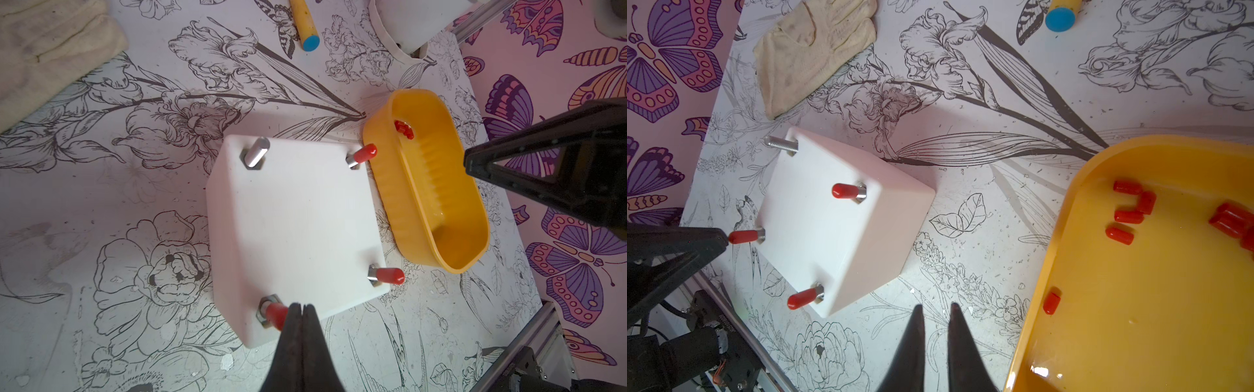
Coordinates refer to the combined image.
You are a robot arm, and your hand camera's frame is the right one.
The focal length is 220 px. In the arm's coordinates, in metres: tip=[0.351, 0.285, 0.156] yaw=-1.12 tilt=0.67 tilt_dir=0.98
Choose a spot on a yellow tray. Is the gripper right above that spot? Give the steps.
Yellow tray: pixel (1064, 217)
Spot straight below the gripper: (987, 259)
Offset right in the image ~ 0.063 m
Offset up in the image ~ 0.040 m
Image right, in the arm's axes = (cos(yaw), sin(yaw)) = (cos(-1.12), sin(-1.12)) = (0.436, -0.900)
Image up, in the arm's axes = (-sin(yaw), cos(yaw)) = (0.900, 0.436)
Move = offset right * image right + offset up * image up = 0.063 * (0.436, -0.900) + 0.040 * (0.900, 0.436) = (0.063, -0.039) m
New position = tip + move = (0.351, 0.285) + (0.063, -0.039) = (0.414, 0.246) m
Length of the move = sqrt(0.063**2 + (-0.039)**2) = 0.074 m
Lined up (within 0.02 m)? 0.074 >= 0.02, so no
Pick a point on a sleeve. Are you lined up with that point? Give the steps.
Sleeve: pixel (742, 236)
Spot straight below the gripper: (987, 259)
Offset right in the image ~ -0.176 m
Offset up in the image ~ 0.024 m
Image right, in the arm's axes = (cos(yaw), sin(yaw)) = (cos(-1.12), sin(-1.12)) = (0.436, -0.900)
Image up, in the arm's axes = (-sin(yaw), cos(yaw)) = (0.900, 0.436)
Move = offset right * image right + offset up * image up = -0.176 * (0.436, -0.900) + 0.024 * (0.900, 0.436) = (-0.055, 0.169) m
New position = tip + move = (0.351, 0.285) + (-0.055, 0.169) = (0.296, 0.454) m
Length of the move = sqrt((-0.055)**2 + 0.169**2) = 0.178 m
Lined up (within 0.02 m)? 0.178 >= 0.02, so no
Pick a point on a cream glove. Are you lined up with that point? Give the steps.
Cream glove: pixel (810, 51)
Spot straight below the gripper: (987, 259)
Offset right in the image ~ -0.254 m
Offset up in the image ~ 0.271 m
Image right, in the arm's axes = (cos(yaw), sin(yaw)) = (cos(-1.12), sin(-1.12)) = (0.436, -0.900)
Image up, in the arm's axes = (-sin(yaw), cos(yaw)) = (0.900, 0.436)
Move = offset right * image right + offset up * image up = -0.254 * (0.436, -0.900) + 0.271 * (0.900, 0.436) = (0.133, 0.347) m
New position = tip + move = (0.351, 0.285) + (0.133, 0.347) = (0.484, 0.632) m
Length of the move = sqrt(0.133**2 + 0.347**2) = 0.372 m
Lined up (within 0.02 m)? 0.372 >= 0.02, so no
